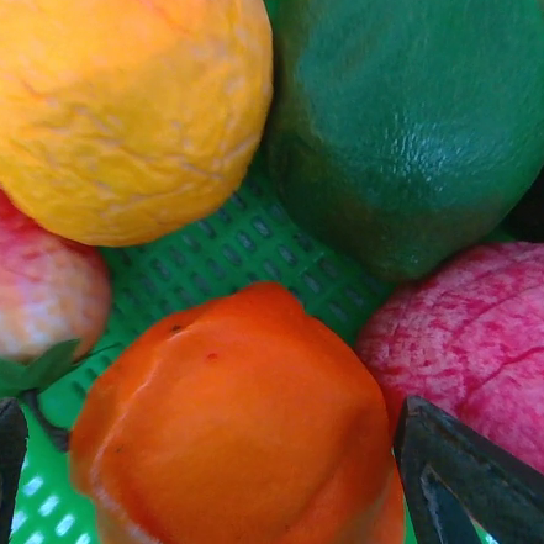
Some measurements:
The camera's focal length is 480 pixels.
Measured against the squat orange-red plastic fruit at column 234, row 421, the pink-red veined fruit at column 491, row 347 falls to the right in the image.
Increasing the gripper's distance from the wrinkled orange fruit at column 111, row 86 requires a lateral move to the right.
From the dark green round fruit at column 412, row 100, the jaws are off to the left as seen in the photo.
In this shot, the vertical image direction of the dark green round fruit at column 412, row 100 with respect to the squat orange-red plastic fruit at column 234, row 421 is up.
Toward the dark green round fruit at column 412, row 100, the pink-red veined fruit at column 491, row 347 must move in the image in this vertical direction: up.
